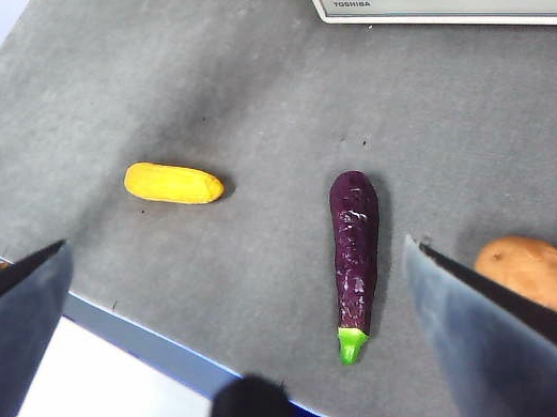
When adding a border on one side to centre the brownish-orange potato, which side gets the border, right or left?
1) right 2) left

1

If a laser pointer's dot moved from the eggplant to the brownish-orange potato on a screen displaying this picture, would it travel right or left?
1) right 2) left

1

